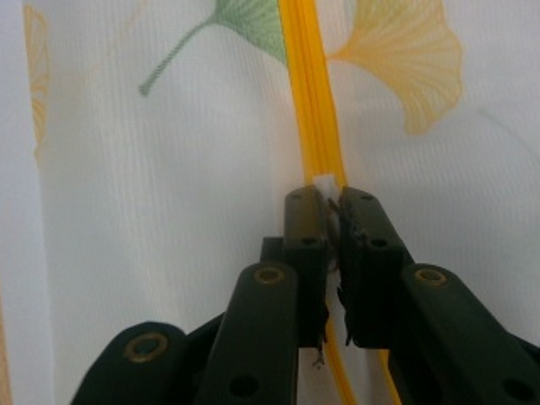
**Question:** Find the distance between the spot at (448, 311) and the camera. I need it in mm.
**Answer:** 61 millimetres

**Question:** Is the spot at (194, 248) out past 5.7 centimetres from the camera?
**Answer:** Yes

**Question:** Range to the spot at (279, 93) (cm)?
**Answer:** 11.1 centimetres

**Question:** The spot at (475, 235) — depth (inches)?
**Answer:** 4.0 inches

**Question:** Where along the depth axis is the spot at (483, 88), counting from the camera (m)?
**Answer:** 0.105 metres

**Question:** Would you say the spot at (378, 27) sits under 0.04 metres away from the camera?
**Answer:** No

